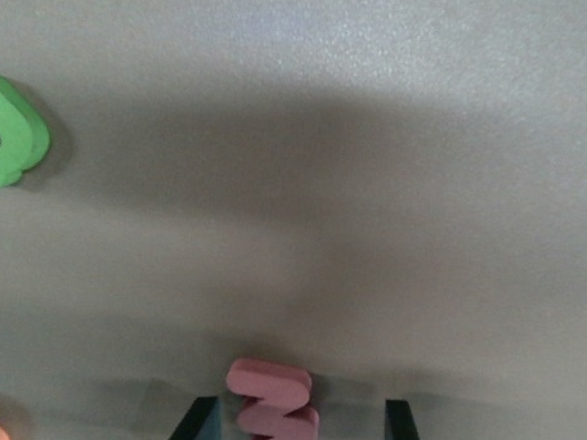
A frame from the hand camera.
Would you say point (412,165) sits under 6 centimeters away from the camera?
No.
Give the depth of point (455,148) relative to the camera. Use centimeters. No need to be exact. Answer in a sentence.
The estimated depth of point (455,148) from the camera is 14 centimeters.
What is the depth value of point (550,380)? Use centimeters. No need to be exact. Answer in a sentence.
The camera is separated from point (550,380) by 15 centimeters.
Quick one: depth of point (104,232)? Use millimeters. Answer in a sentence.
The distance between the lens and point (104,232) is 150 millimeters.
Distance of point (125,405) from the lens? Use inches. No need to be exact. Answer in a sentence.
From where the picture was taken, point (125,405) is about 6 inches away.
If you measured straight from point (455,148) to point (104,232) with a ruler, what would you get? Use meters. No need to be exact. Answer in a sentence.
Between point (455,148) and point (104,232), the distance is 0.10 meters.
